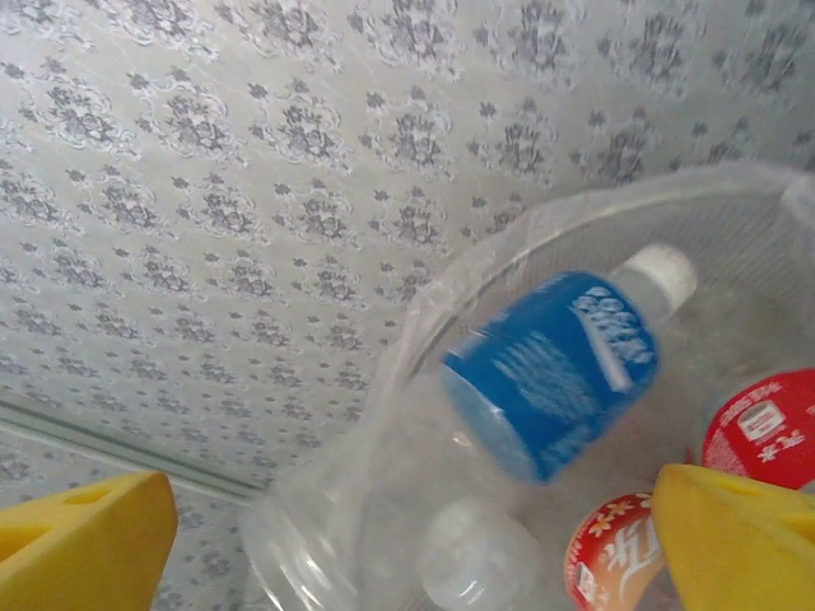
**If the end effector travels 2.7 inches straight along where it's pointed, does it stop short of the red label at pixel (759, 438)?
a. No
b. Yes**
a

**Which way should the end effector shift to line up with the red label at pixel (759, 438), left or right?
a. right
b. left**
a

